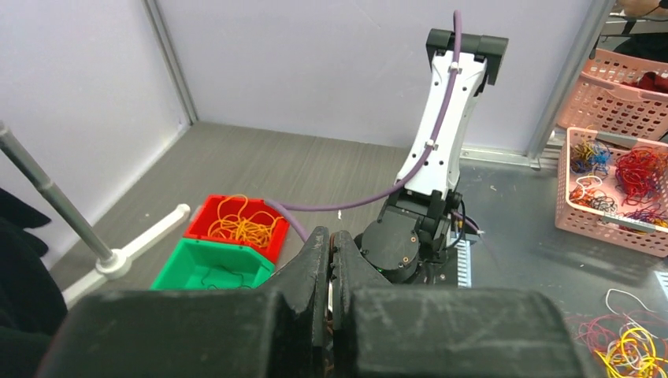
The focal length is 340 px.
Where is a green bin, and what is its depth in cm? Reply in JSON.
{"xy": [207, 265], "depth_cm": 68.2}
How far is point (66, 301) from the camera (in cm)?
62.5
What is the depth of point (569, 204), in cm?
66.0
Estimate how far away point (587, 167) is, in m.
0.791
